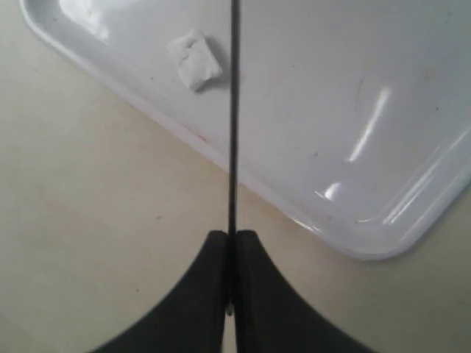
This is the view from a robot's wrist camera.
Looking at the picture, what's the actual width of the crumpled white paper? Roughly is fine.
2 centimetres

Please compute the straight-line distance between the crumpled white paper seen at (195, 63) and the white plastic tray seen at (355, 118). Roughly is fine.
9 centimetres

